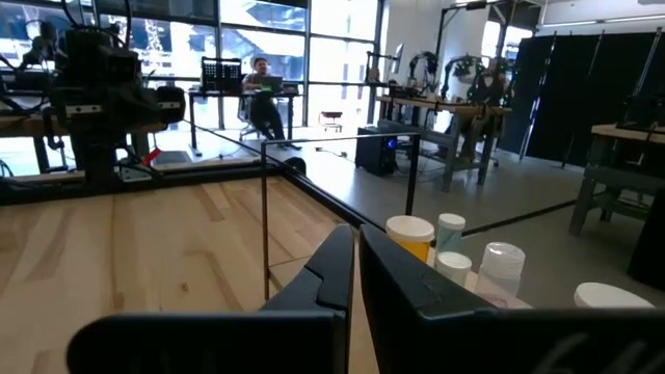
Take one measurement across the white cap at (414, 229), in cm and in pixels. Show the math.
True size ≈ 4.4 cm
Edge pixels: (387, 229), (433, 229)
Apparent size = 433 - 387 = 46 px
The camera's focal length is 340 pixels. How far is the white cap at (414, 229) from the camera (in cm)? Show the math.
Depth = focal length × true size / apparent size = 340 × 4.4 / 46 = 32.5 cm
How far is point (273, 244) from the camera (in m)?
0.50
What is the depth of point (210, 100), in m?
4.12
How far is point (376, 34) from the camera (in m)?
4.69
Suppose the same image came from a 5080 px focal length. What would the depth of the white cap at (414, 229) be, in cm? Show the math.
Depth = focal length × true size / apparent size = 5080 × 4.4 / 46 = 485.9 cm
